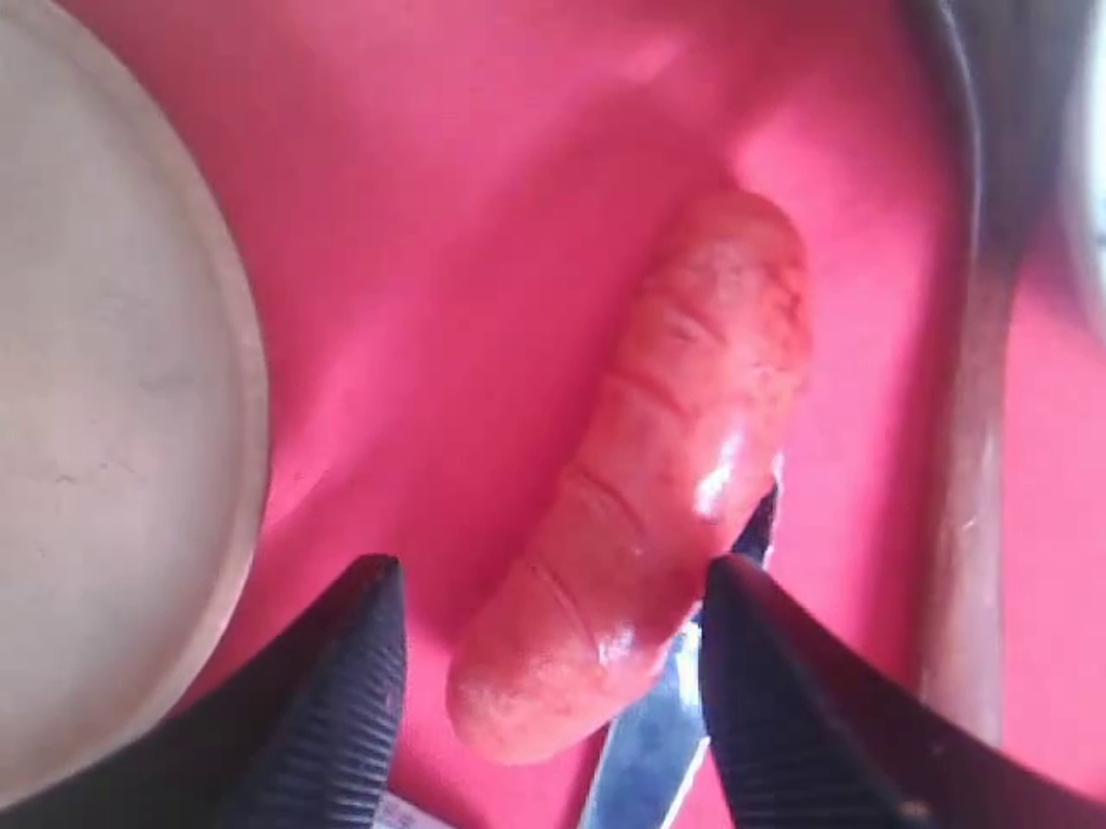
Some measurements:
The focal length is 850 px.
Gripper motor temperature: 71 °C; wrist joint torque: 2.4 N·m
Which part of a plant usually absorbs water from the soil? The roots usually absorb water from the soil.
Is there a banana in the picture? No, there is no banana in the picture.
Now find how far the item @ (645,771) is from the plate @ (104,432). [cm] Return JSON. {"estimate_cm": 10.9}
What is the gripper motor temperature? The gripper motor temperature is 71 °C.
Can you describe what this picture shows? A gripper with two dark, ridged fingers is positioned over a reddish sausage, with a shiny metal utensil beneath it, a pale round object to the left and a long brown object to the right.
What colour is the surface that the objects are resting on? The surface is a pinkish red.
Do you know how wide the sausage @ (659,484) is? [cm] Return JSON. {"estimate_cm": 2.7}
